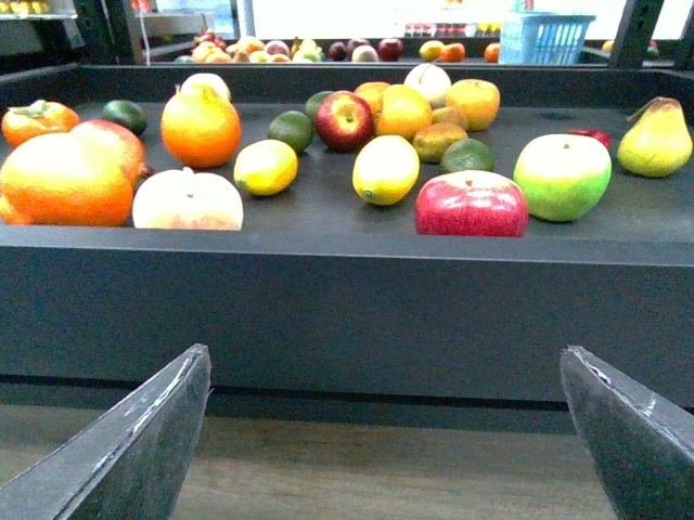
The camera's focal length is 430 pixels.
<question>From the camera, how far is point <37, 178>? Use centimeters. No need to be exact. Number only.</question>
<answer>31</answer>
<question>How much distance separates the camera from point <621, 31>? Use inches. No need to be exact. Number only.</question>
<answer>32</answer>
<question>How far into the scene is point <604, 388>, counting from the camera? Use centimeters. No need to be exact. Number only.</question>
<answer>8</answer>
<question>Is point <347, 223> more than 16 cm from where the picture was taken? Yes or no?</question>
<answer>yes</answer>
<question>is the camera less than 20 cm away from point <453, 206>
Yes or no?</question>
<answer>no</answer>
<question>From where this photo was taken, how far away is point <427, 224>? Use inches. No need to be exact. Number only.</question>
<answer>12</answer>
